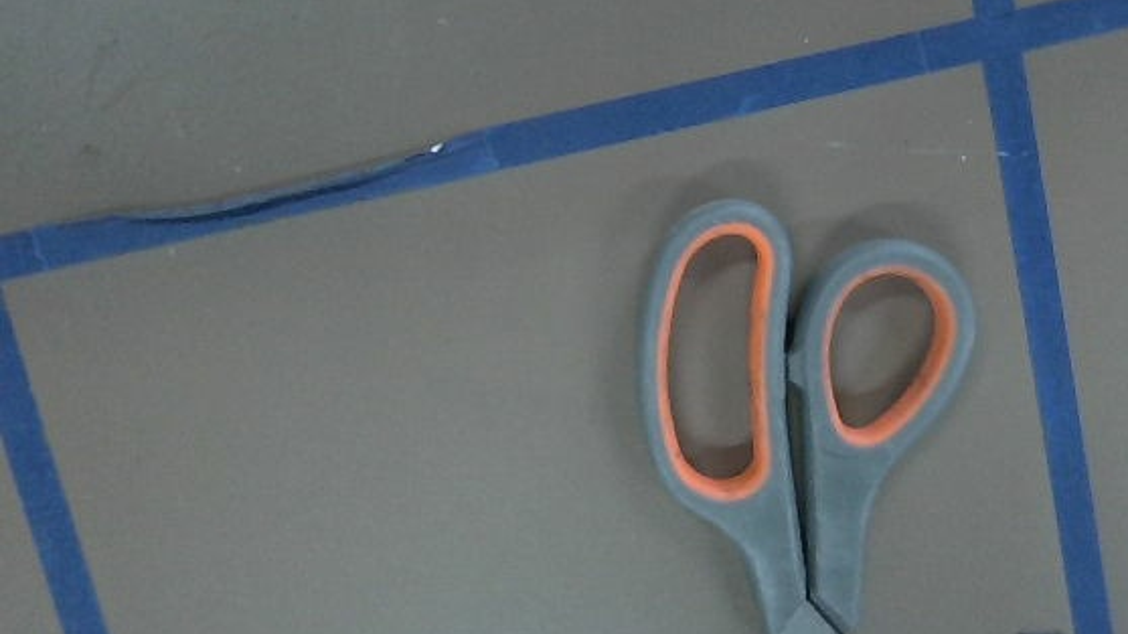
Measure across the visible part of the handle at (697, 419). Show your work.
True span ~ 3.3 cm
Endpoints: (645, 422), (785, 416)
Span in pixels = sqrt((785 - 645)**2 + (422 - 416)**2) = 140 px
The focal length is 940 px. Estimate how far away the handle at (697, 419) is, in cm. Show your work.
Distance = focal length * true span / span in pixels = 940 * 3.3 / 140 = 22.2 cm
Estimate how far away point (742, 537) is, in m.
0.22
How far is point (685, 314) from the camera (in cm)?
22.1
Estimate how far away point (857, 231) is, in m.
0.22
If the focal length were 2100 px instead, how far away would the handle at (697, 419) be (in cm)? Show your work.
Distance = focal length * true span / span in pixels = 2100 * 3.3 / 140 = 49.5 cm
